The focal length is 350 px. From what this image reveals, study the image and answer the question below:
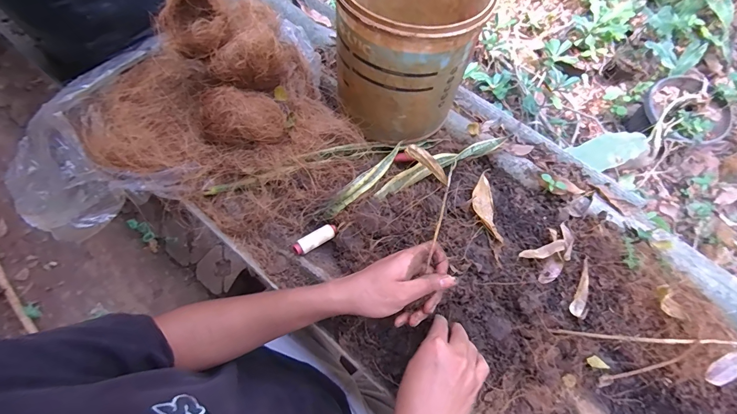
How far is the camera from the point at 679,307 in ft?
1.248

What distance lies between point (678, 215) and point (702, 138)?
339 millimetres

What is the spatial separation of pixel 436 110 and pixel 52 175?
505 mm

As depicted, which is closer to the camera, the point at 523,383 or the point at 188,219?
the point at 523,383

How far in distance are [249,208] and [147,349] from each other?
19.4cm

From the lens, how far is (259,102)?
457 mm

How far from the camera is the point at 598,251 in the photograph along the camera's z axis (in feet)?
1.431

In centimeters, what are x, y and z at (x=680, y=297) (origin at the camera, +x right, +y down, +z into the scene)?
(34.4, 10.0, 38.7)

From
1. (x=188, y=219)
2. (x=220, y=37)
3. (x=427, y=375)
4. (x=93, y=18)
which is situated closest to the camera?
(x=427, y=375)

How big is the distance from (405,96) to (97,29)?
43.7 centimetres

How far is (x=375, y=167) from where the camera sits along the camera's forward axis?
46.8 centimetres

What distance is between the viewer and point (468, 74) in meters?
1.624

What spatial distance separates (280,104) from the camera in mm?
491

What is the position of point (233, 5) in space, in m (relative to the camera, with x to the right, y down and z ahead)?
(-0.179, -0.267, 0.465)

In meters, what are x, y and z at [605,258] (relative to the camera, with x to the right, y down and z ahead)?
(0.291, 0.063, 0.431)

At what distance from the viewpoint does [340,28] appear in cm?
40.2

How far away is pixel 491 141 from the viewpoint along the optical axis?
1.646 feet

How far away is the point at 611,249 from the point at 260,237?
0.441m

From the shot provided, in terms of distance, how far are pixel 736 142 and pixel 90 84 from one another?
234.6 cm

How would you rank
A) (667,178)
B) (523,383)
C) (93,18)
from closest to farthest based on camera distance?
(523,383) < (93,18) < (667,178)

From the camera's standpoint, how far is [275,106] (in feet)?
1.551

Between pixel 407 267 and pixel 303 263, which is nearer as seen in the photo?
pixel 407 267
